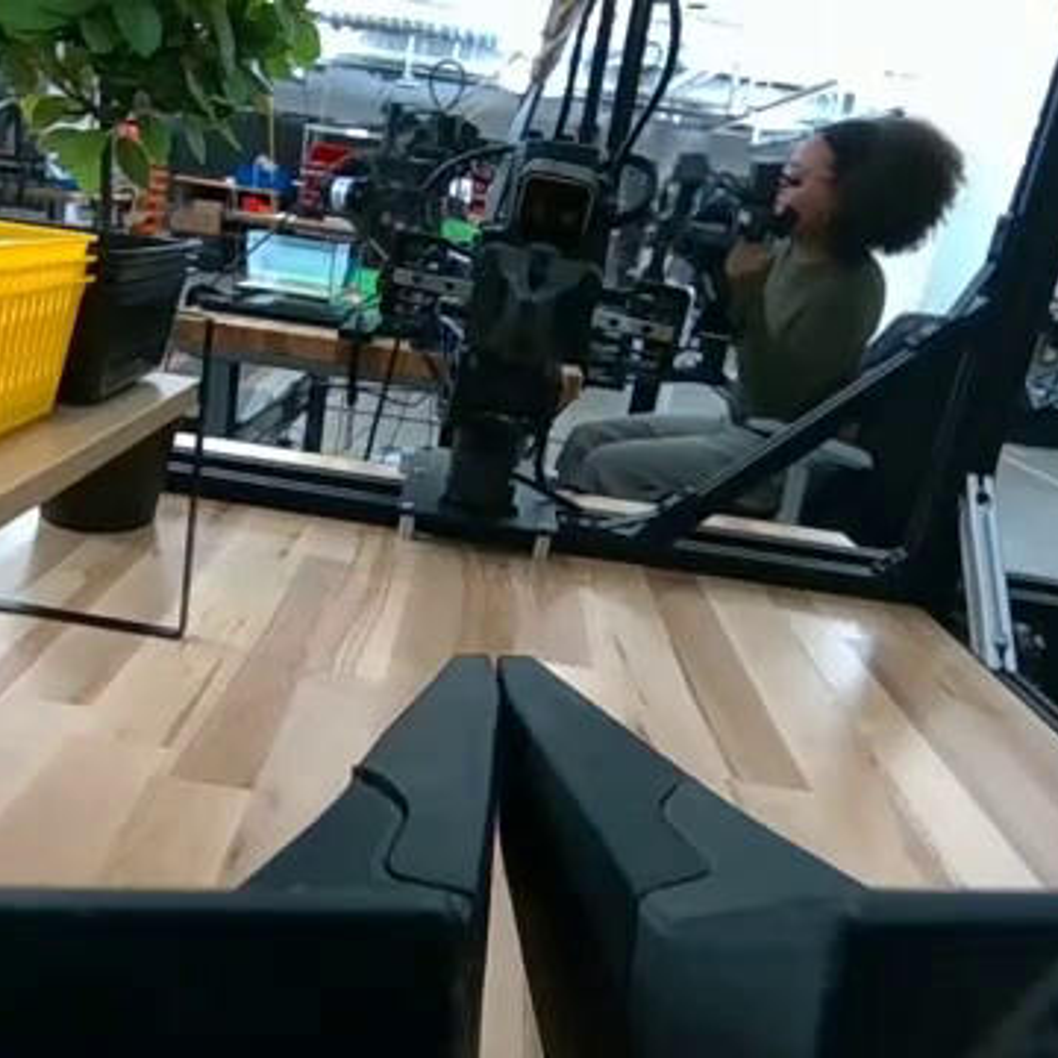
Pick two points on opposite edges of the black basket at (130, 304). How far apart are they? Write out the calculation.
Actual span ≈ 7.4 cm
Edge pixels: (101, 399), (151, 236)
Span in pixels = sqrt((151 - 101)^2 + (399 - 236)^2) = 170 px
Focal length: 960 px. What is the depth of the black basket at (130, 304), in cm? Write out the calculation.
Depth = focal length * actual span / span in pixels = 960 * 7.4 / 170 = 41.8 cm
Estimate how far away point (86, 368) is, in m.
0.401
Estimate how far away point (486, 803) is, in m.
0.072
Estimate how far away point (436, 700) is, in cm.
9.2
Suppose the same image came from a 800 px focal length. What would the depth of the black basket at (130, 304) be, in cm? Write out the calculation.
Depth = focal length * actual span / span in pixels = 800 * 7.4 / 170 = 34.8 cm
